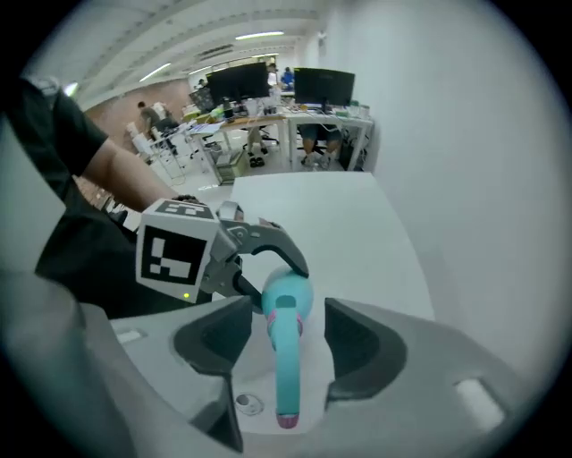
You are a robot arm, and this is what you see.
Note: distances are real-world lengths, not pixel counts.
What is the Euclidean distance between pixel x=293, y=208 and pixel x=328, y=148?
Approx. 151.8 centimetres.
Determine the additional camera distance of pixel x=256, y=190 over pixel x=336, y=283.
Approx. 16.3 centimetres.
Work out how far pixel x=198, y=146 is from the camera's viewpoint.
Approx. 114.0 centimetres.
